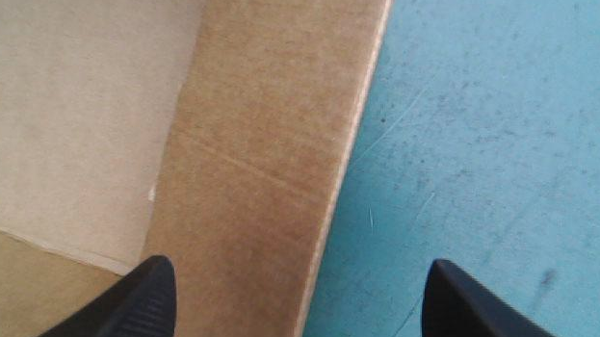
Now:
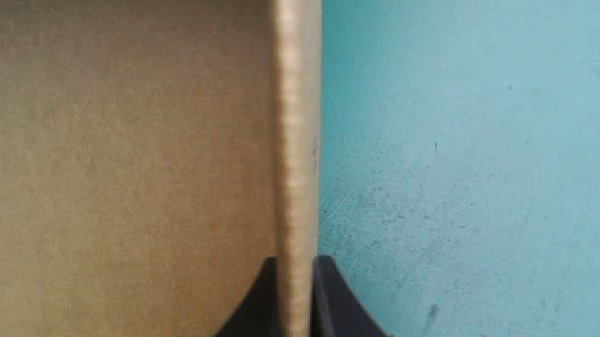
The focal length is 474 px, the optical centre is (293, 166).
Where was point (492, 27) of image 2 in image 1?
out of view
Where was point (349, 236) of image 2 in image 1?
[421, 161]
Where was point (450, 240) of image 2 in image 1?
[585, 172]
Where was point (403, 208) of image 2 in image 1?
[512, 118]
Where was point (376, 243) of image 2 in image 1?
[464, 173]
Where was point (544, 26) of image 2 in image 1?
out of view
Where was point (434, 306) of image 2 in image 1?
[550, 272]
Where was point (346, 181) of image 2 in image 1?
[419, 69]
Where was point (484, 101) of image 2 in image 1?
out of view
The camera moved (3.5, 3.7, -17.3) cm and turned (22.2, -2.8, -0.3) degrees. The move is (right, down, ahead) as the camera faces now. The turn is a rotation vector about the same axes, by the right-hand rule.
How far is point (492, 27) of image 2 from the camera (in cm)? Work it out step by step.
Match in image 1: out of view, so can't triangulate
Depth by eye ≈ 47.4 cm
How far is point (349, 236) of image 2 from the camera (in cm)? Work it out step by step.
Match in image 1: (421, 161)
Lens distortion: small
Corrected for the turn = (421, 161) rotated by (-22.2, 2.8, 0.3) degrees = (457, 356)
Shift in y = 356 − 236 = 120 px
Pixels from centre = 356 − 166 = 190 px
Depth = (focal length × move down − pixels from centre × move ahead) / shift = (474 × 3.7 − 190 × (-17.3)) / 120 = (1753.8 − (-3287)) / 120 = 5040.8 / 120 = 42.0 cm
